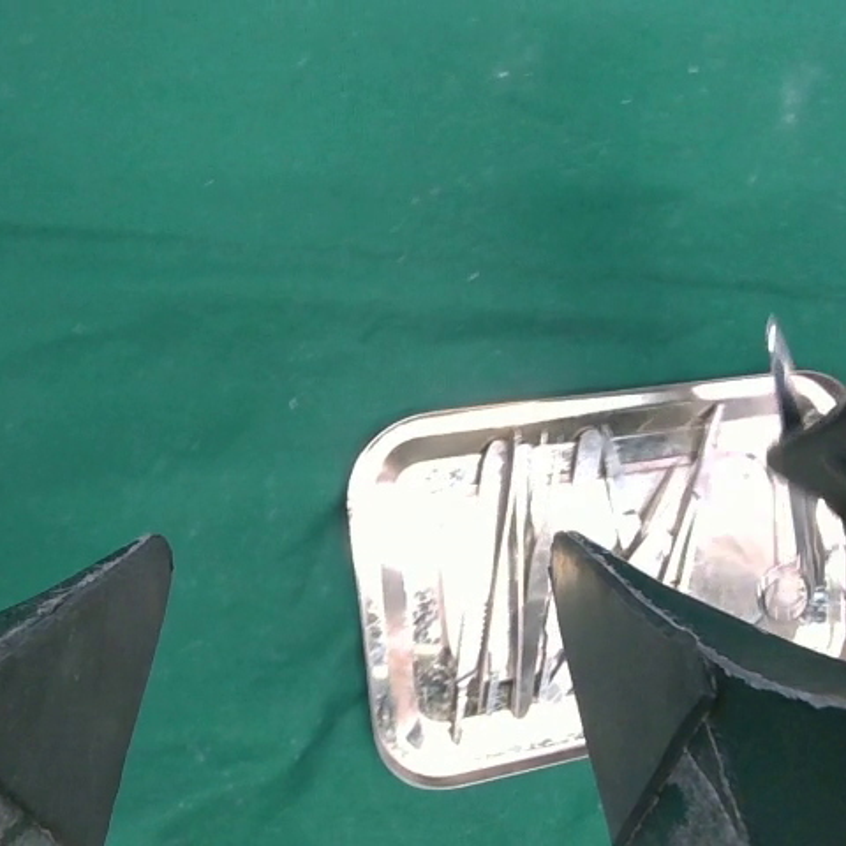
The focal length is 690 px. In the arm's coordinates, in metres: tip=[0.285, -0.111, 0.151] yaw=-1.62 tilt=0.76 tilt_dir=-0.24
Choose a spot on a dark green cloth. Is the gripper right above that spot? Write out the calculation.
Dark green cloth: pixel (173, 245)
Spot straight below the gripper: (313, 456)
Error right in the picture ≈ -0.053 m
Error up in the picture ≈ 0.082 m
Picture right, in the arm's axes = (cos(yaw), sin(yaw)) = (cos(-1.62), sin(-1.62)) = (-0.049, -0.999)
Picture up, in the arm's axes = (-sin(yaw), cos(yaw)) = (0.999, -0.049)
Move = error right × picture right + error up × picture up = -0.053 × (-0.049, -0.999) + 0.082 × (0.999, -0.049) = (0.085, 0.049) m
New position = tip + move = (0.285, -0.111) + (0.085, 0.049) = (0.370, -0.062) m
Distance to move = √(0.085² + 0.049²) = 0.098 m
Lined up (within 0.02 m)? 0.098 ≥ 0.02, so no
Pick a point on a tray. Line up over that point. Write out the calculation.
Tray: pixel (452, 727)
Spot straight below the gripper: (313, 456)
Error right in the picture ≈ 0.062 m
Error up in the picture ≈ -0.124 m
Picture right, in the arm's axes = (cos(yaw), sin(yaw)) = (cos(-1.62), sin(-1.62)) = (-0.049, -0.999)
Picture up, in the arm's axes = (-sin(yaw), cos(yaw)) = (0.999, -0.049)
Move = error right × picture right + error up × picture up = 0.062 × (-0.049, -0.999) + (-0.124) × (0.999, -0.049) = (-0.127, -0.056) m
New position = tip + move = (0.285, -0.111) + (-0.127, -0.056) = (0.158, -0.167) m
Distance to move = √((-0.127)² + (-0.056)²) = 0.139 m
Lined up already (within 0.02 m)? 0.139 ≥ 0.02, so no
